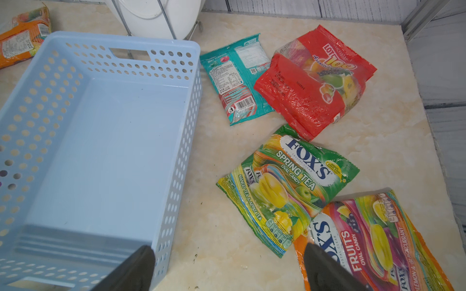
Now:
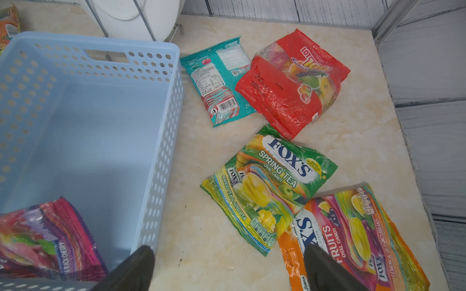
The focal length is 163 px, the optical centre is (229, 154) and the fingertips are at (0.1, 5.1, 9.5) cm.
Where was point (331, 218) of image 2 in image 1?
[350, 224]
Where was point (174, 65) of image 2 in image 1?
[194, 63]
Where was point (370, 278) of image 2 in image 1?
[392, 288]
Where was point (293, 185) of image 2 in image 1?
[311, 188]
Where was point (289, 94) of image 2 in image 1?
[310, 94]
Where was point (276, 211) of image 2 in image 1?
[293, 213]
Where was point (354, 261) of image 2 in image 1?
[374, 269]
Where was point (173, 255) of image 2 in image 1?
[188, 250]
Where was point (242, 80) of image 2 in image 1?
[262, 79]
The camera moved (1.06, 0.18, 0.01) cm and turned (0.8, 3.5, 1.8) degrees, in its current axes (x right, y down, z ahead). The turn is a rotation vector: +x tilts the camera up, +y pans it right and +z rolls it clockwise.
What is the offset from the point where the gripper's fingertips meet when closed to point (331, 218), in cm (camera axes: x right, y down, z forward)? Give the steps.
Same point in image 1: (350, 224)
Lens distortion: small
Corrected for the turn = (350, 224) rotated by (-0.8, -3.5, -1.8) degrees = (338, 220)
Shift in x = 338 − 331 = 7 px, too small to triangulate
Depth by eye ≈ 23.6 cm
Right of the camera ≈ 14.7 cm
Down from the camera ≈ 8.6 cm
Offset = (right, down, depth) − fingertips = (14.7, 8.6, 23.6) − (0.1, 5.1, 9.5) = (14.6, 3.5, 14.1) cm
Between the fingers? no
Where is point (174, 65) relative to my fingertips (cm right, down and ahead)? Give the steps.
Same point in image 1: (194, 63)
Lens distortion: small
Corrected for the turn = (194, 63) rotated by (-0.8, -3.5, -1.8) degrees = (181, 66)
Shift in x = 181 − 174 = 7 px, too small to triangulate
Depth by eye ≈ 23.5 cm
Right of the camera ≈ -8.0 cm
Down from the camera ≈ -12.0 cm
Offset = (right, down, depth) − fingertips = (-8.0, -12.0, 23.5) − (0.1, 5.1, 9.5) = (-8.1, -17.1, 14.0) cm
Between the fingers? no
